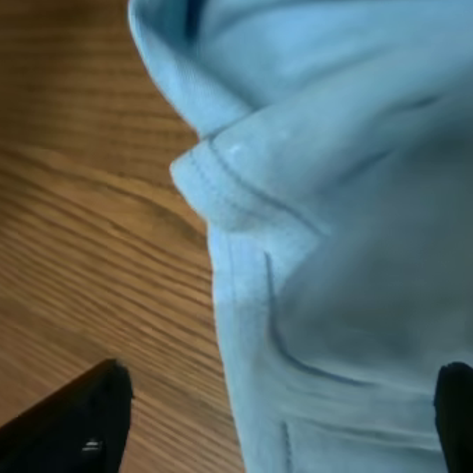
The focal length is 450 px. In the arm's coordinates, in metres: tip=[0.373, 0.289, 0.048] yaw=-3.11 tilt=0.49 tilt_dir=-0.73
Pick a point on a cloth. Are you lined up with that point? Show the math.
Cloth: at (455, 173)
Where the gripper would land: (341, 315)
Error right in the picture ≈ 0.032 m
Error up in the picture ≈ 0.045 m
Picture right, in the arm's axes = (cos(yaw), sin(yaw)) = (cos(-3.11), sin(-3.11)) = (-1.000, -0.032)
Picture up, in the arm's axes = (-sin(yaw), cos(yaw)) = (0.032, -1.000)
Move = error right × picture right + error up × picture up = 0.032 × (-1.000, -0.032) + 0.045 × (0.032, -1.000) = (-0.031, -0.046) m
Goal = tip + move = (0.373, 0.289) + (-0.031, -0.046) = (0.342, 0.243) m
Length of the move = √((-0.031)² + (-0.046)²) = 0.055 m
Lined up (within 0.02 m)? 0.055 ≥ 0.02, so no
